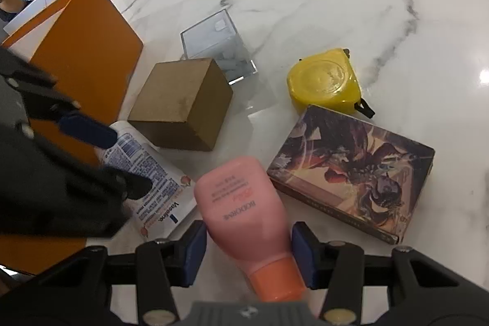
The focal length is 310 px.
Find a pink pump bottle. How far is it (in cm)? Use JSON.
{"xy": [245, 212], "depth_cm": 13.6}
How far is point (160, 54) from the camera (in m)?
0.32
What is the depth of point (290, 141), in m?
0.18
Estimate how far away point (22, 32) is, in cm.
31.0
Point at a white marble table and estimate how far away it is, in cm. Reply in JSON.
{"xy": [441, 23], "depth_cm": 21.4}
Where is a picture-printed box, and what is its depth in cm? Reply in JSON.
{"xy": [354, 167], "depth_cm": 16.2}
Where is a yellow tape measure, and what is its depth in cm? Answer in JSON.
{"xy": [323, 83], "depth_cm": 20.0}
